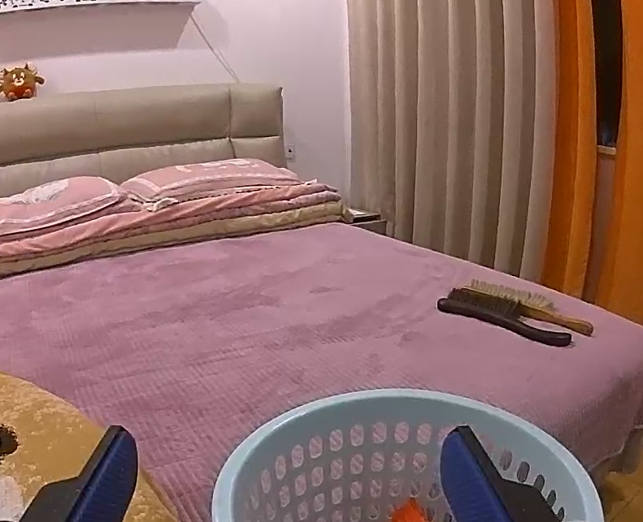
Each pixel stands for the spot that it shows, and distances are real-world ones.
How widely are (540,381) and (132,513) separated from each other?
732 mm

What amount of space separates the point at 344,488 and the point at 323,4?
2.821m

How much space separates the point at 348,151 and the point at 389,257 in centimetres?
157.9

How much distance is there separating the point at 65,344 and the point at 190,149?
1.528 m

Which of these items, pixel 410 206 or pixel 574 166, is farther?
pixel 410 206

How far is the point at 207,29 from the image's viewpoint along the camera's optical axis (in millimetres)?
2367

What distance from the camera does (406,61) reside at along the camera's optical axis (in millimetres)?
2300

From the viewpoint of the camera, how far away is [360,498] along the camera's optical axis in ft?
1.414

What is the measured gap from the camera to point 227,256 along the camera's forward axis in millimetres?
1554

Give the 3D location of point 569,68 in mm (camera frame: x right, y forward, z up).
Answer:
(921, 1606, 733)

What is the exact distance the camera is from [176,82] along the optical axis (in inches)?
92.59

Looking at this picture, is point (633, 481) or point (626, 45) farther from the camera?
point (626, 45)

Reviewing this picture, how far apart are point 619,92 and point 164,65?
2.034 m

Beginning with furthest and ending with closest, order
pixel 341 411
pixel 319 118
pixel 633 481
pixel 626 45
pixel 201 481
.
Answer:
pixel 319 118 → pixel 626 45 → pixel 633 481 → pixel 201 481 → pixel 341 411

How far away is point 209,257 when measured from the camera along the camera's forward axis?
1530mm

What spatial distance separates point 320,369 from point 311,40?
2360mm

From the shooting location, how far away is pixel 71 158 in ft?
6.460

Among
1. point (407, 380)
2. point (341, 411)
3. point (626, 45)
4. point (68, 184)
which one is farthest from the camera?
point (68, 184)

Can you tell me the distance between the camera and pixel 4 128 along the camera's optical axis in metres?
1.789

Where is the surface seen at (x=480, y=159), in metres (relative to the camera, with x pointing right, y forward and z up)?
(0.668, 2.009, 0.435)

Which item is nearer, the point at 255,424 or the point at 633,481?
the point at 255,424

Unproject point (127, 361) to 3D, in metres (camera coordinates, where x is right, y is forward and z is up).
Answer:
(-0.348, 0.839, -0.177)

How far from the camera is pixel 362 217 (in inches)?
105.77
